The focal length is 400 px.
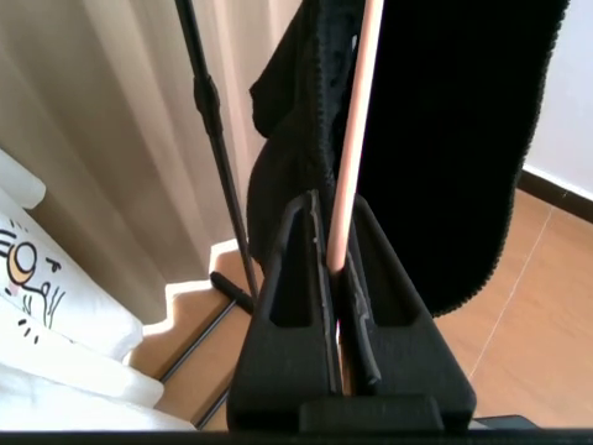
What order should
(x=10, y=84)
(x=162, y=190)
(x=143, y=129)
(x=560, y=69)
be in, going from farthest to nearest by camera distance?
(x=560, y=69) → (x=162, y=190) → (x=143, y=129) → (x=10, y=84)

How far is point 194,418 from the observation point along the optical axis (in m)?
1.042

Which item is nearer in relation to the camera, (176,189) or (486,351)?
(176,189)

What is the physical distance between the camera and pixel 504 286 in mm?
1226

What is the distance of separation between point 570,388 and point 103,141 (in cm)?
126.8

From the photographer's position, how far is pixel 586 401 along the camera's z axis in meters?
1.035

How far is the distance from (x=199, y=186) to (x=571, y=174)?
1146 mm

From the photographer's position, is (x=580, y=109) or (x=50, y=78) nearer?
(x=50, y=78)

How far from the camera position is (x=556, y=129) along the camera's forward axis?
1.208m

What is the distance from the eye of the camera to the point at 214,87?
1.767 feet

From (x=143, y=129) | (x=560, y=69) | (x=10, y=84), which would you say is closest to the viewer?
(x=10, y=84)

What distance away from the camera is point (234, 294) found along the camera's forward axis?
1220mm

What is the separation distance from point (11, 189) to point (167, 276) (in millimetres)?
656

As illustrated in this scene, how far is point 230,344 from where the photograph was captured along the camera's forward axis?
1.151m

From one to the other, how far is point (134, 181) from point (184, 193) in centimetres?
18.7

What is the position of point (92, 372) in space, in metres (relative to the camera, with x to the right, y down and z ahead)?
(-0.270, 0.199, 0.531)

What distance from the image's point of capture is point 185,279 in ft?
4.051

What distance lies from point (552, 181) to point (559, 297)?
0.389m

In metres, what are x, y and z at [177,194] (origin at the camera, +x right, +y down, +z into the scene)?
(-0.285, -0.068, 0.966)

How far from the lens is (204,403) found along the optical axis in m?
1.062

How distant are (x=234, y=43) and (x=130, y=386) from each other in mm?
694

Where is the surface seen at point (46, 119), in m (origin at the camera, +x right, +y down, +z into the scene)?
(-0.416, -0.172, 0.666)

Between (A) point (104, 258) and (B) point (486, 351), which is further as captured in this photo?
(B) point (486, 351)
